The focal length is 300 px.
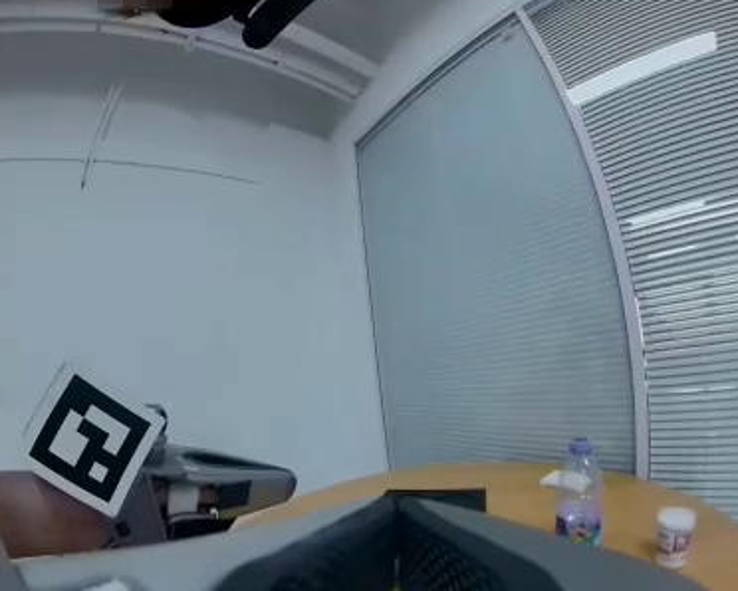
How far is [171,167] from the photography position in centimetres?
139.7

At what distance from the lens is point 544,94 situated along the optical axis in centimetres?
87.3

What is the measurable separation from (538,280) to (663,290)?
1.195ft

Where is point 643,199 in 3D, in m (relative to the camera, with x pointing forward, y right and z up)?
(0.622, 0.726, 0.294)

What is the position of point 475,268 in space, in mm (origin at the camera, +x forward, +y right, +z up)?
(1056, 382, 104)

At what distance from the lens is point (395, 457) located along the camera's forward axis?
1286mm

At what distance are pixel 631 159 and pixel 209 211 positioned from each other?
1.71 metres

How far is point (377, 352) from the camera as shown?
4.767ft

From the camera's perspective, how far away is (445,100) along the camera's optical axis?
49.04 inches

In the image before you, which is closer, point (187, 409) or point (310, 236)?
point (187, 409)

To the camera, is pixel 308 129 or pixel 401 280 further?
pixel 308 129

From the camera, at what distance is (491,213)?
1022 mm

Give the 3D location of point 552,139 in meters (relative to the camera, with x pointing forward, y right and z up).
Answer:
(0.849, 0.580, 0.533)

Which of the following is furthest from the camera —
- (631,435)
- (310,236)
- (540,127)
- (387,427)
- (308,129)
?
(308,129)

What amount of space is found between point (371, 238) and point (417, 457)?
1095 mm

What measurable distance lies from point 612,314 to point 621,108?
2.066ft

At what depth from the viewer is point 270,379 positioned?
4.410 ft

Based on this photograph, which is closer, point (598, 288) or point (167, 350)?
point (598, 288)

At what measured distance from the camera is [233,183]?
155.8 cm

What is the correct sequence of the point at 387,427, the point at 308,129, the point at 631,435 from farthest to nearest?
the point at 308,129 → the point at 387,427 → the point at 631,435

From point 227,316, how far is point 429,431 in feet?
3.42

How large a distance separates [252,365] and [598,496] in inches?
53.02

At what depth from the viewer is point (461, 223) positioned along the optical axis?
3.687 ft
